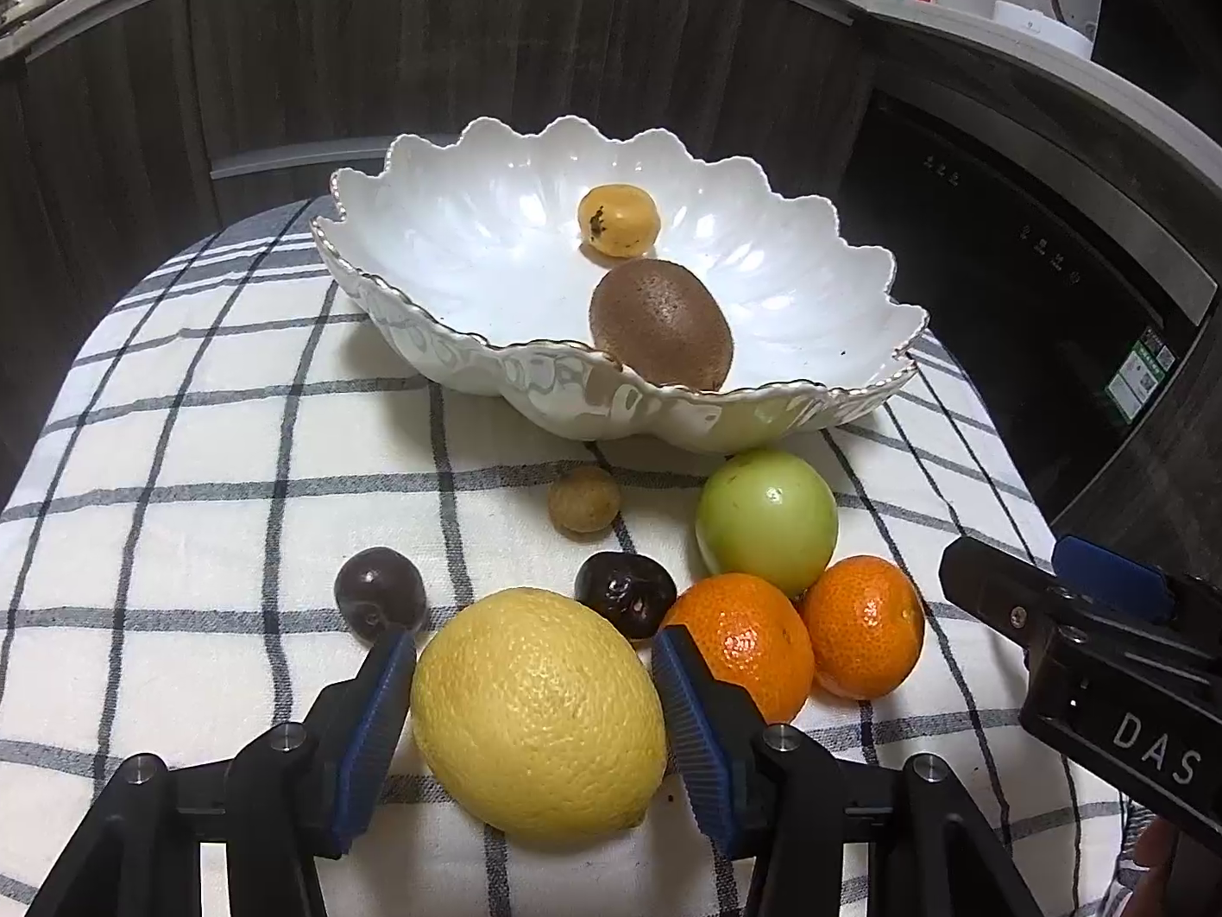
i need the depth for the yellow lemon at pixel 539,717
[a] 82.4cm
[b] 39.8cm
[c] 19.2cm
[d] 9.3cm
d
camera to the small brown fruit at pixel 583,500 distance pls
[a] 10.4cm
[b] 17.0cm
b
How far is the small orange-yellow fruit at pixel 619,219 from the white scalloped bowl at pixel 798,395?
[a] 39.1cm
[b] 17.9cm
b
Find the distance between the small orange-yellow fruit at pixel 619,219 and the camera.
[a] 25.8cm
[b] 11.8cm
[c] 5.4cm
a
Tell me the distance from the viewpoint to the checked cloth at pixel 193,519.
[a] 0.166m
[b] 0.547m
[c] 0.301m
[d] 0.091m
a
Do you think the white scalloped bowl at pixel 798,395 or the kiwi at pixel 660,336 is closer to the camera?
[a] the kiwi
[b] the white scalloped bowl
b
